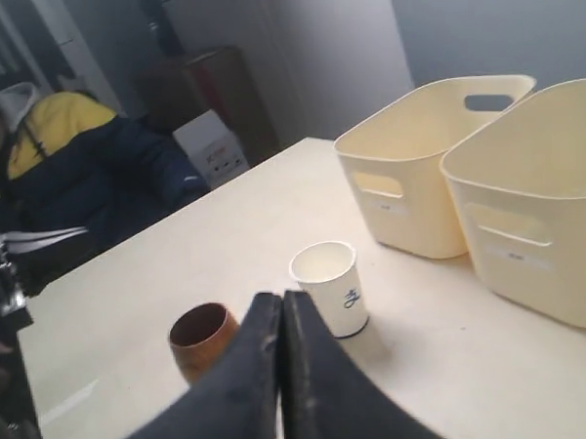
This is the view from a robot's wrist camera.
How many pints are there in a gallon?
Eight pints
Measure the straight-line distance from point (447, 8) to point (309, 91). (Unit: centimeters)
81.2
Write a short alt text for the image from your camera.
Two cups and two cream bins on a pale table, seen at a tilt.
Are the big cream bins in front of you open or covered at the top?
Open at the top
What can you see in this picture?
A tilted view of a pale tabletop holding a white cup, a brown cup and two cream bins, with a dark gripper at the bottom and blurry dark and yellow things in the background.
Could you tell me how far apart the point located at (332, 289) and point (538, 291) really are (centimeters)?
18.7
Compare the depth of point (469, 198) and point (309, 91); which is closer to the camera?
point (469, 198)
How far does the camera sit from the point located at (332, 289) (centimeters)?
48.0
